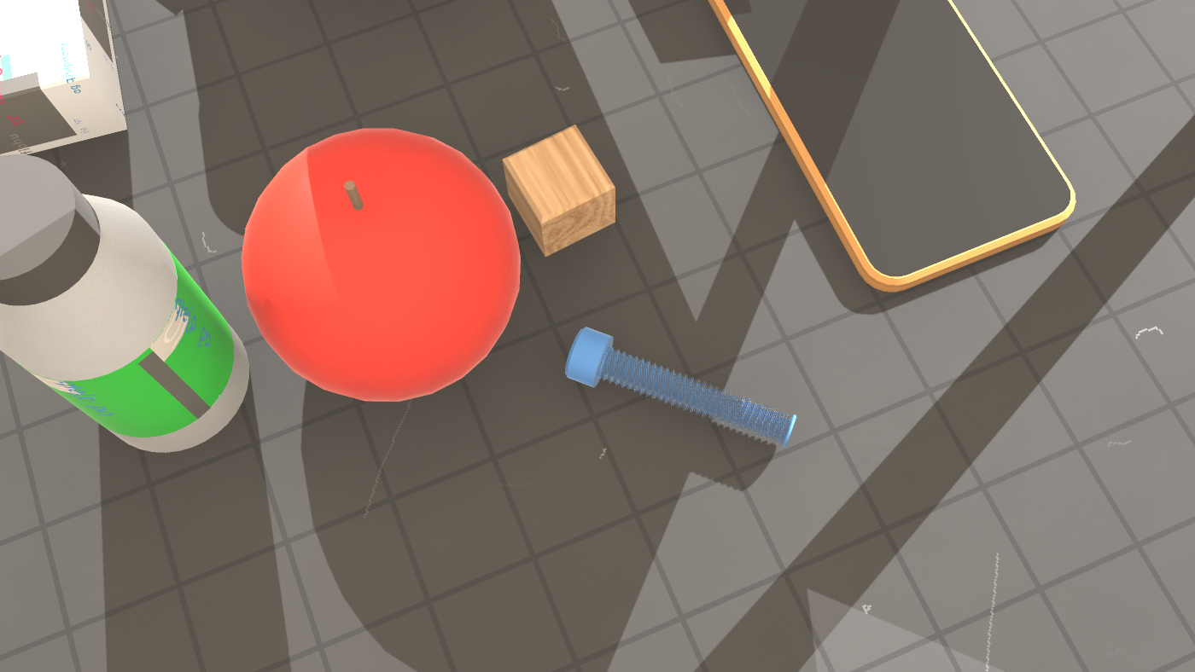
1. Length of the straight line joining the cube at pixel [560, 190] and the bottle at pixel [111, 314]? No need to be exact. Don't use digits.
One hundred twenty-seven millimetres
2. From where this photo was taken, how far away is the bottle at pixel [111, 314]? No need to be exact. Don't use digits.
Two hundred sixty-four millimetres
3. How far does the bolt at pixel [658, 382] lie from the point of view of this shot? No need to be exact. Don't use digits.
Three hundred twenty-seven millimetres
4. How much distance separates the camera from the cube at pixel [560, 190]? No need to be exact. Don't use digits.
Three hundred thirty-four millimetres
5. Find the depth of the surface at [921, 661]. No need to be exact. Don't use digits.
Three hundred eight millimetres
